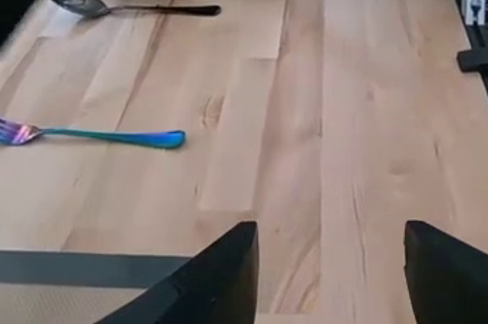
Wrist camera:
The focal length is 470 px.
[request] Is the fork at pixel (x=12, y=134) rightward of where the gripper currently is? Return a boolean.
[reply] false
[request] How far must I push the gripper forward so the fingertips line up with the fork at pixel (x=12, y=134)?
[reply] 12 in in the pointing direction.
